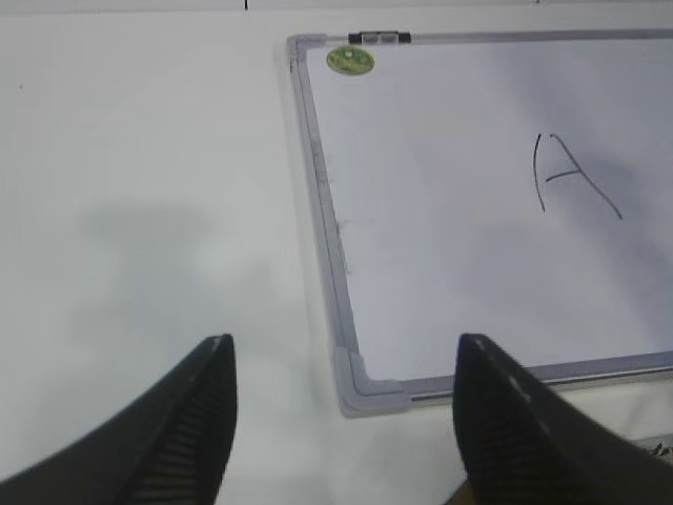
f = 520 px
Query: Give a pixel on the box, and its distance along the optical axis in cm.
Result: Not found
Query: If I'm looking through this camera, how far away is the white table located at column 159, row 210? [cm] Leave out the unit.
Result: 45.6
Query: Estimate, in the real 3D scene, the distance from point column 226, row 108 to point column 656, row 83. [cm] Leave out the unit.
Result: 48.7
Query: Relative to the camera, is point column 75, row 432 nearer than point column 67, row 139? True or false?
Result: True
